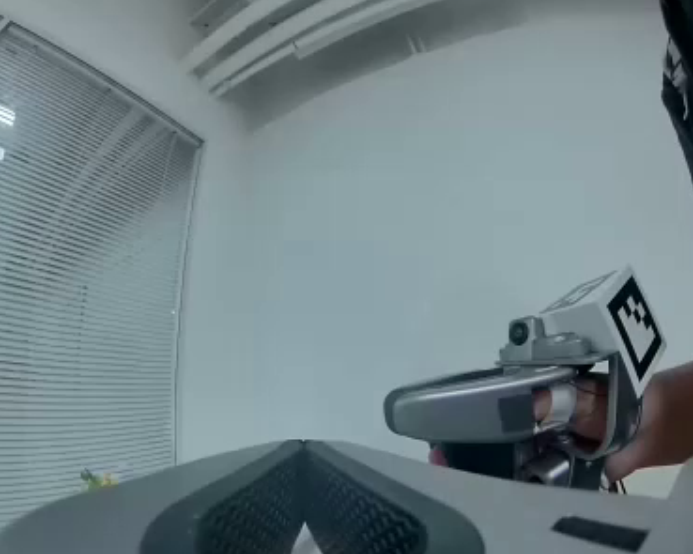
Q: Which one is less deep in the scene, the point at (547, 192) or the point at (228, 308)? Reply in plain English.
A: From the camera's viewpoint, the closer of the point at (547, 192) and the point at (228, 308) is the point at (547, 192).
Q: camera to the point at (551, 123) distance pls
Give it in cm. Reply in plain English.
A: From the lens, the point at (551, 123) is about 103.0 cm away.
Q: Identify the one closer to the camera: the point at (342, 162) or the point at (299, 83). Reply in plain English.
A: Checking the point at (342, 162) against the point at (299, 83), the one with less depth is the point at (342, 162).
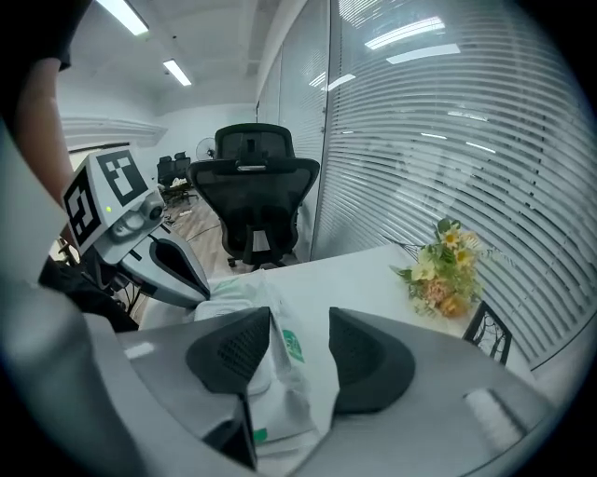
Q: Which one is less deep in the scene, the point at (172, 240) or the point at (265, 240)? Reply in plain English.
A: From the camera's viewpoint, the closer of the point at (172, 240) and the point at (265, 240) is the point at (172, 240).
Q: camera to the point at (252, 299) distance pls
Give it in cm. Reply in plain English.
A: From the lens, the point at (252, 299) is about 15.7 cm away.
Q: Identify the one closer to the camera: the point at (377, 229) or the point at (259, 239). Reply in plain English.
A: Checking the point at (377, 229) against the point at (259, 239), the one with less depth is the point at (377, 229).
